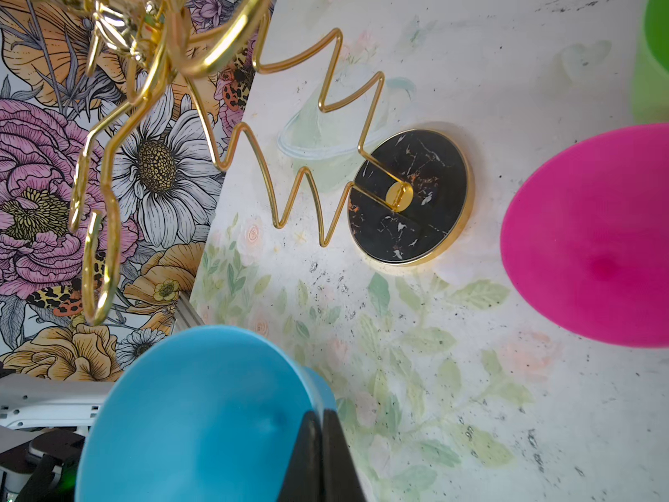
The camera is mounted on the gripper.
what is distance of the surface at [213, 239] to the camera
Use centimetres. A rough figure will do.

66

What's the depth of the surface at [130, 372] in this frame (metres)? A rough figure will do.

0.10

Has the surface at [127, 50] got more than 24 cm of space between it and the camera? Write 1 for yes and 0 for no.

0

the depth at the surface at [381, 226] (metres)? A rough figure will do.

0.36

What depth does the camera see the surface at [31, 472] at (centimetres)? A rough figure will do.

22

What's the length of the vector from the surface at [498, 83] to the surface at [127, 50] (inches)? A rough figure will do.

13

